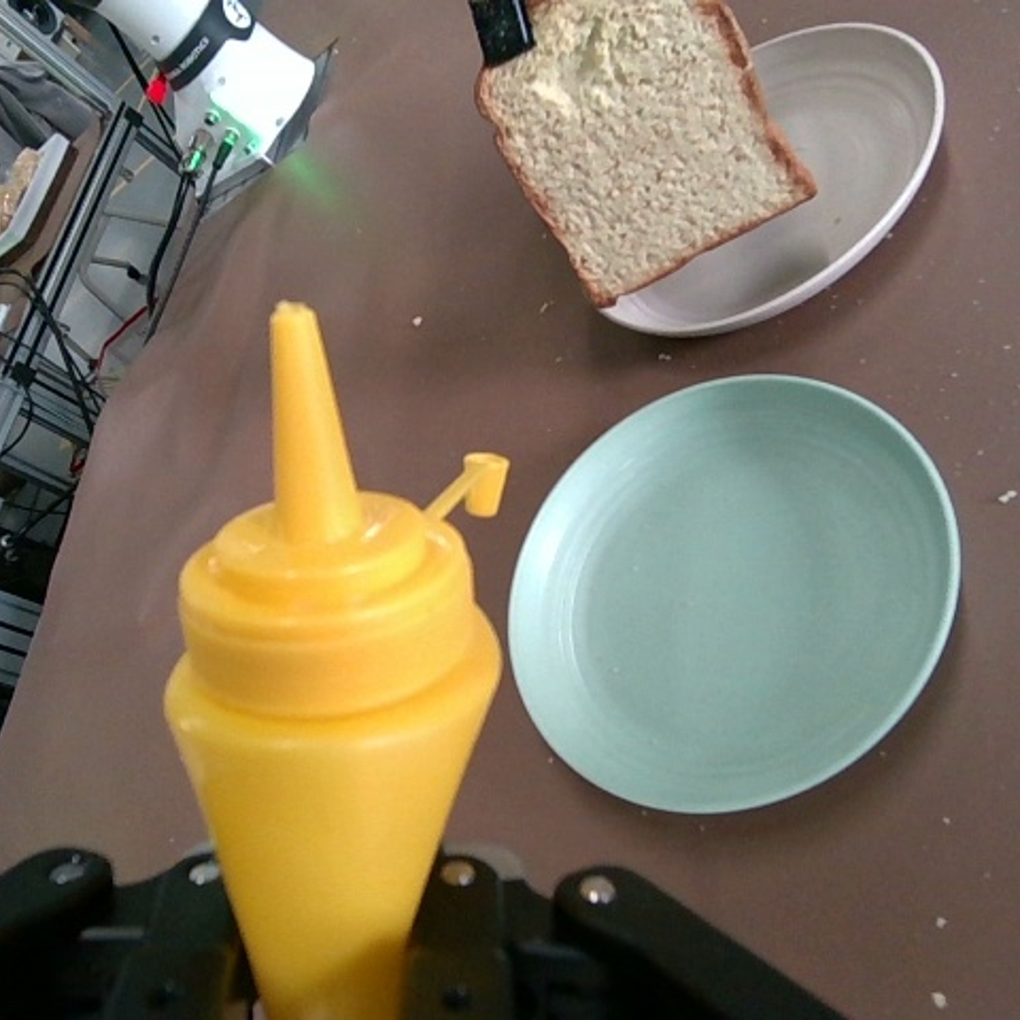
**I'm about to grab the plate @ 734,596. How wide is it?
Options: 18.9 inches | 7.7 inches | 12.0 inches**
7.7 inches

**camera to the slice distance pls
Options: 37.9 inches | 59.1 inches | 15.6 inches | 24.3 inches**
15.6 inches

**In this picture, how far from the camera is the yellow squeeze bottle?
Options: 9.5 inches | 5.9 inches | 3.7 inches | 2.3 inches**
3.7 inches

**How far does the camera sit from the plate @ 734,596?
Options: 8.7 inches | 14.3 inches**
14.3 inches

